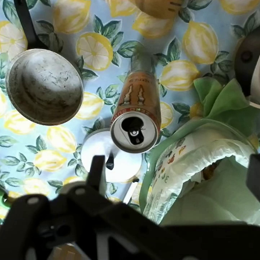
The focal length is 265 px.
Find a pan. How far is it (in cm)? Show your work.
Pixel: (44, 86)
Opposite edges: (6, 87), (53, 51)
Apparent span = √((53 - 6)² + (87 - 51)²) = 59 px
True span ≈ 12.3 cm
Depth = focal length × true span / apparent span = 265 × 12.3 / 59 = 55.2 cm
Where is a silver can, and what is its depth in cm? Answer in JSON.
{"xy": [142, 62], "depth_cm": 48.0}
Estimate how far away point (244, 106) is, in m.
0.54
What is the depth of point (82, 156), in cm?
65.4
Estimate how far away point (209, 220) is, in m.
0.54
